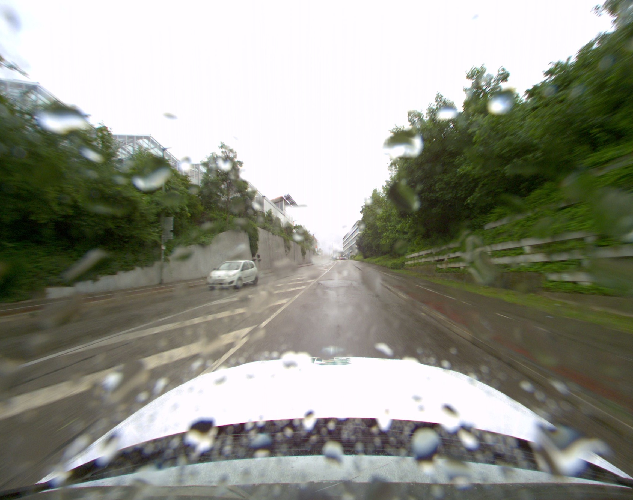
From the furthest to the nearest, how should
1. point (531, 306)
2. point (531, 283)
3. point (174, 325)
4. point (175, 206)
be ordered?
point (175, 206)
point (531, 283)
point (531, 306)
point (174, 325)

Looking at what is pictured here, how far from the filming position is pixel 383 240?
32.1 m

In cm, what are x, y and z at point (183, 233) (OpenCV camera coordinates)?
(-994, -122, 2027)

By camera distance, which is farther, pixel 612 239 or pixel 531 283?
pixel 531 283

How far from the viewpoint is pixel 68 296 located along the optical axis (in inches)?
437

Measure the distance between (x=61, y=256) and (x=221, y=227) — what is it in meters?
13.6

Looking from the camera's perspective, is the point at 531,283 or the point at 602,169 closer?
the point at 602,169

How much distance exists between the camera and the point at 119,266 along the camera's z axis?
44.5 ft

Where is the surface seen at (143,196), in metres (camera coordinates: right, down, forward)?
(-8.91, -2.70, 14.04)

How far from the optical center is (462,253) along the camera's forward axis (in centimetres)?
1380

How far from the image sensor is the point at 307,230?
7758 cm

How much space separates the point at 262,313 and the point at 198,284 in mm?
9624

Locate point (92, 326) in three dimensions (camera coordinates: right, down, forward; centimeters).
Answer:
(-517, 176, 627)

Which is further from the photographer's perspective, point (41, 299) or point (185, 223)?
point (185, 223)

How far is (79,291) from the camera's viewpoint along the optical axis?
11.6m

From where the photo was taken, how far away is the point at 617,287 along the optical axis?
575 centimetres

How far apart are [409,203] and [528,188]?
305 inches

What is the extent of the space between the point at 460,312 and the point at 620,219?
4225 millimetres

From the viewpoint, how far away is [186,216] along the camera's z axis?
22.4 m

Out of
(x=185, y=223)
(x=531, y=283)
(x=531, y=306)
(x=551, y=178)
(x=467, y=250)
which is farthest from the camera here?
(x=185, y=223)

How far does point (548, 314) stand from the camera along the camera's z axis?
226 inches

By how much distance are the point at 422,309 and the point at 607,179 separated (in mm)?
5578

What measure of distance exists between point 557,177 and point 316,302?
9724mm
